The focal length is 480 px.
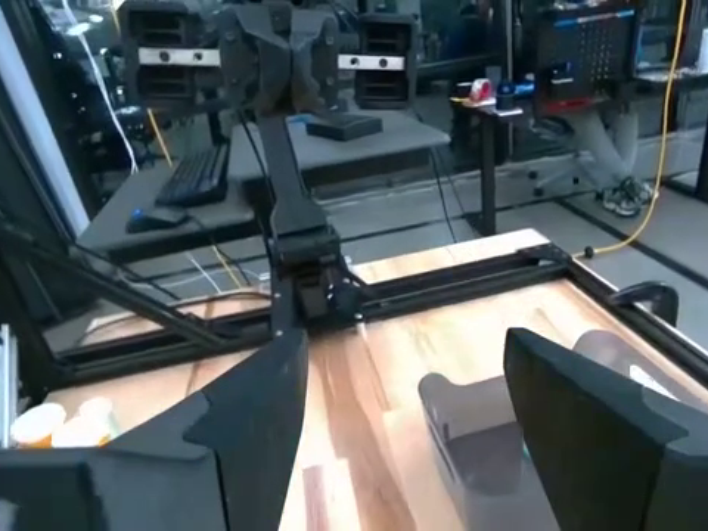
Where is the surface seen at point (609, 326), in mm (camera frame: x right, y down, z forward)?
(307, 74, 562)

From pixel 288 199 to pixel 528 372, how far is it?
0.538m

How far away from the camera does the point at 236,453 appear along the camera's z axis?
2.52 inches

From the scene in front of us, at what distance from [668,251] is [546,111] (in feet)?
2.999

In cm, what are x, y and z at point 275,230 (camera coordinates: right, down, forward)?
(-9.6, -4.3, 59.1)

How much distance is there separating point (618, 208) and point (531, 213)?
1.584ft

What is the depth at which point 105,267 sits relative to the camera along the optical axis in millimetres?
617

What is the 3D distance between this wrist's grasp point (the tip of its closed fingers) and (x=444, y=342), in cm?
49.6

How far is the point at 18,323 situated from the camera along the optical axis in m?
0.575

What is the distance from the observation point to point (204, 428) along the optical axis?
6.3 cm

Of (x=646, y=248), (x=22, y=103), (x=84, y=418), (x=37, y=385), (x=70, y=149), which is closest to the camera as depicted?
(x=84, y=418)

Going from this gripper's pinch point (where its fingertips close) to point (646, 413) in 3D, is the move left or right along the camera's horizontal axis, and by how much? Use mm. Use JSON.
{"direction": "right", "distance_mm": 26}

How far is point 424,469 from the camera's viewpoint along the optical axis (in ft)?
1.402

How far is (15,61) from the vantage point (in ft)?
9.181

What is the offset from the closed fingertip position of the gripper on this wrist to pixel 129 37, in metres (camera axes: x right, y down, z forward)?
(-0.152, -0.158, 0.186)

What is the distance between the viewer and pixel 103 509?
0.038m

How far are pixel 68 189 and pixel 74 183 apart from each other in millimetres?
68

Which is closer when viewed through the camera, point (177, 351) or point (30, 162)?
point (177, 351)

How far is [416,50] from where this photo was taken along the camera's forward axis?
353mm

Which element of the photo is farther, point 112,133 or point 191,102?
point 112,133

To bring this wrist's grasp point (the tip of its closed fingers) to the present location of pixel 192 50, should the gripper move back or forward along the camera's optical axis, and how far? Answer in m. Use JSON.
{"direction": "forward", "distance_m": 0.194}

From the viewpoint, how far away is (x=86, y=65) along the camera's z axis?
310.9 cm

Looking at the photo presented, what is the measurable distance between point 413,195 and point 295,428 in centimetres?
342.3

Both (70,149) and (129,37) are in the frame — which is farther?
(70,149)

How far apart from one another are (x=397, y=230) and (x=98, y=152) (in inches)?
84.42

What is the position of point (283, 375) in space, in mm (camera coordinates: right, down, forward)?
(-12, 19, 83)

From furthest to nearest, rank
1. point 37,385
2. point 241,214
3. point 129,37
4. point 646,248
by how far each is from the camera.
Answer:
point 646,248
point 241,214
point 37,385
point 129,37
